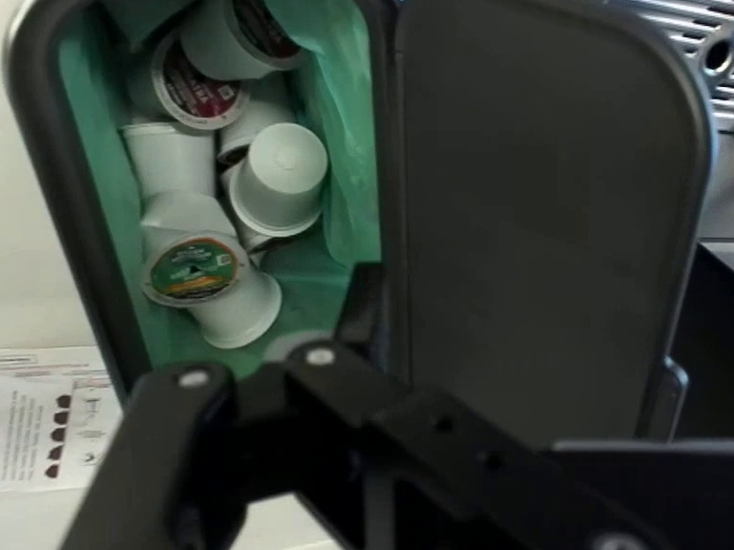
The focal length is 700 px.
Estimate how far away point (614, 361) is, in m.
0.21
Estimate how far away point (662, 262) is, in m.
0.18
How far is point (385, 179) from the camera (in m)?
0.27
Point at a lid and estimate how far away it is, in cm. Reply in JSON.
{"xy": [554, 158], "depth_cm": 19.7}
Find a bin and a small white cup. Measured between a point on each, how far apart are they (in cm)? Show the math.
Bin: pixel (524, 224), depth ≈ 21.6 cm
Small white cup: pixel (172, 150), depth ≈ 35.3 cm
Difference in the image plane ≈ 16.5 cm
Depth difference = 35.3 − 21.6 = 13.7 cm
Distance = √(difference in the image plane² + depth difference²) = √(16.5² + 13.7²) = 21.4 cm
